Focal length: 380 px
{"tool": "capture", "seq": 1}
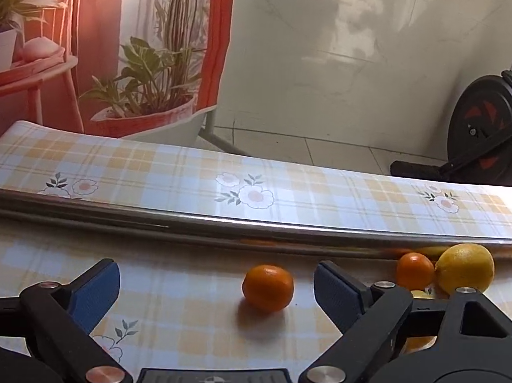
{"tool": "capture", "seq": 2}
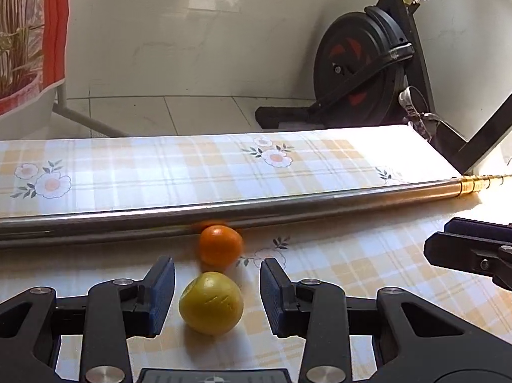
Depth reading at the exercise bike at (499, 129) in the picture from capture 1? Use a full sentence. The distance between the camera and the exercise bike at (499, 129) in the picture from capture 1 comes out to 0.998 meters.
